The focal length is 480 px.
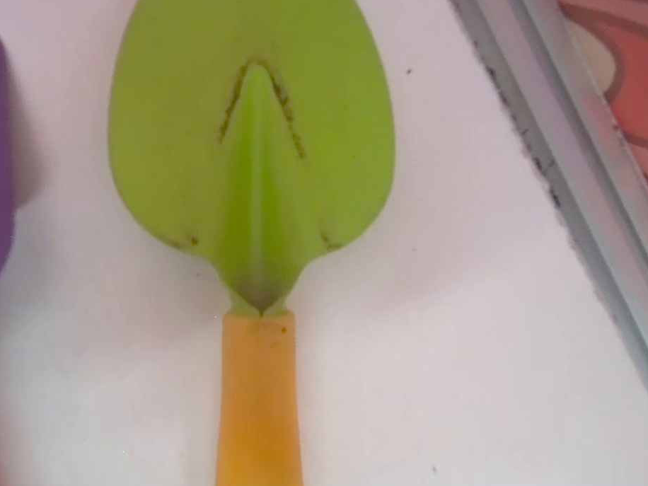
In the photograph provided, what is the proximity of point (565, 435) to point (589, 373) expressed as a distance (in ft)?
0.07

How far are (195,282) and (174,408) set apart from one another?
1.31 inches

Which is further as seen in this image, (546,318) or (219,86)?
(546,318)

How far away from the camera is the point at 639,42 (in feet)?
0.60

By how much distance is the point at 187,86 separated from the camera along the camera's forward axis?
0.12 m

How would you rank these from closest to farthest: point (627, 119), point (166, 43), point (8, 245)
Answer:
point (8, 245) → point (166, 43) → point (627, 119)

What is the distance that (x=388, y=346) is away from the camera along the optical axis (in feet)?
0.47

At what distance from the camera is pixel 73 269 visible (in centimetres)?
12.2

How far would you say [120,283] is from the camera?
0.409ft

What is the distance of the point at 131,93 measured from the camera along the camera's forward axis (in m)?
0.12

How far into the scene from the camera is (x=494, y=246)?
0.506 feet

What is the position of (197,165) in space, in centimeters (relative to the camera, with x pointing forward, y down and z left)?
(11.9, -1.8, 3.3)

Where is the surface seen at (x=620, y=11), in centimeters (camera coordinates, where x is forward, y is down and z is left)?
(18.4, -7.3, -10.0)

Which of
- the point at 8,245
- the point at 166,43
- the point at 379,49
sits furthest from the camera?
the point at 379,49

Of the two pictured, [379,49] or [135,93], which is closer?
[135,93]

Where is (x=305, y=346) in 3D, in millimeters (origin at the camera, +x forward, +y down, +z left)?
(136, 28, 6)

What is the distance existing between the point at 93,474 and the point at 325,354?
71mm

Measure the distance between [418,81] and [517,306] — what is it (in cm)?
7.1

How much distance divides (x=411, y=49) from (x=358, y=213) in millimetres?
53

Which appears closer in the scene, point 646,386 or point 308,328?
point 308,328

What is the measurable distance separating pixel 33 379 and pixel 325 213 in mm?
90

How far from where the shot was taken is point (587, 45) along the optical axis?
0.645ft

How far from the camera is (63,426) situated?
11.9 cm
